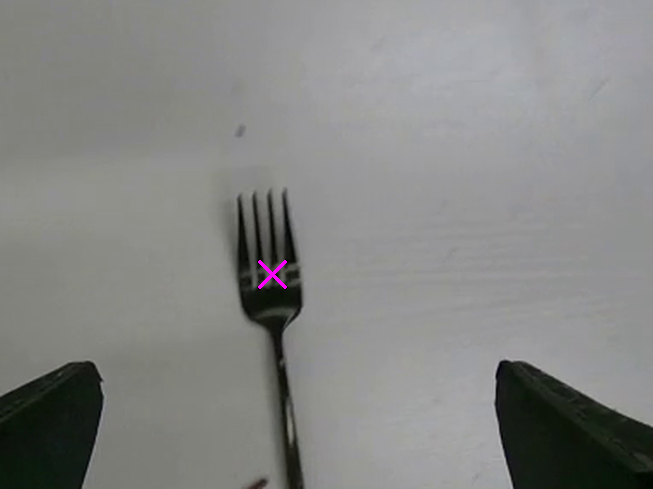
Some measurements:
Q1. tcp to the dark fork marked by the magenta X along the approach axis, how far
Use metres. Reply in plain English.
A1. About 0.106 m along the axis.

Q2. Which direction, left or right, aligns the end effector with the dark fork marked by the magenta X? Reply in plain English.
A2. Confirmed: left.

